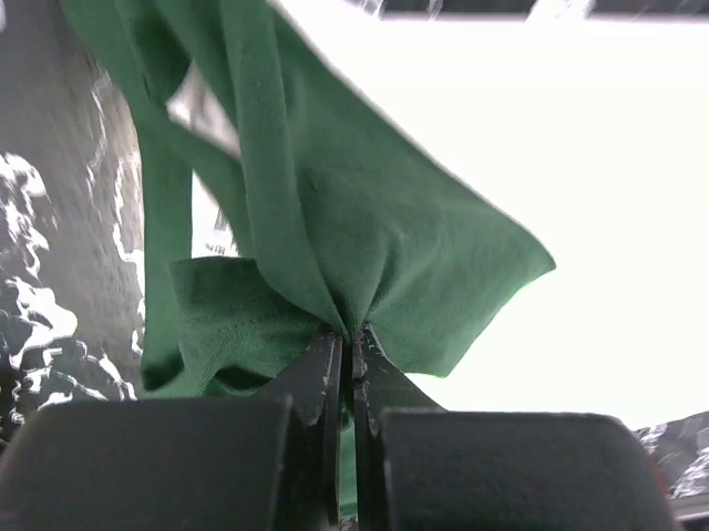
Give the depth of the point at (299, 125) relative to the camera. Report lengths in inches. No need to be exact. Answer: 7
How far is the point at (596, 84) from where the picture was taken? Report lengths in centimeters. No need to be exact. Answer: 23
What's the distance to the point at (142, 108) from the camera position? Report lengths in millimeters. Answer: 188
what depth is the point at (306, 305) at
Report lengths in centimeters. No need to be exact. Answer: 14
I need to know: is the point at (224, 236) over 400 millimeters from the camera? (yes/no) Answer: No
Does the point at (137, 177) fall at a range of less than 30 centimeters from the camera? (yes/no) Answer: Yes
